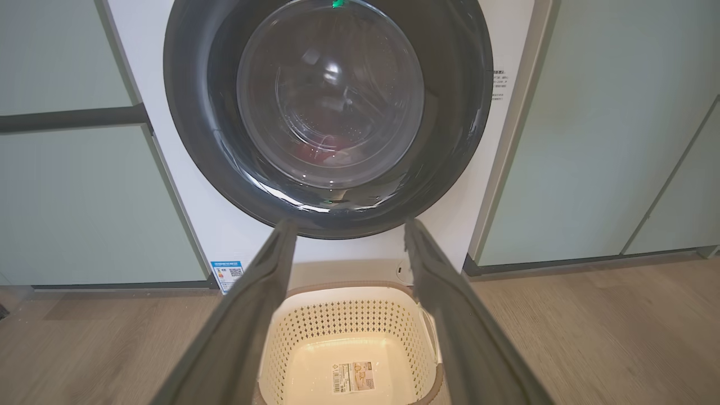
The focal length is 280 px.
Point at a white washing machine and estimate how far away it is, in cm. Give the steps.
Pixel: (326, 107)
Opposite edges: (157, 142), (498, 142)
Span in the image = 498 − 157 = 341 px
Real span ≈ 59.5 cm
Depth = focal length × real span ÷ span in the image = 280 × 59.5 ÷ 341 = 48.9 cm
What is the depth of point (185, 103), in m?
0.402
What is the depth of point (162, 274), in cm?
65.1
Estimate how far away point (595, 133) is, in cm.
50.3
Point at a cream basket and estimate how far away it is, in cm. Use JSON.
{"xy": [341, 325], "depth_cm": 59.9}
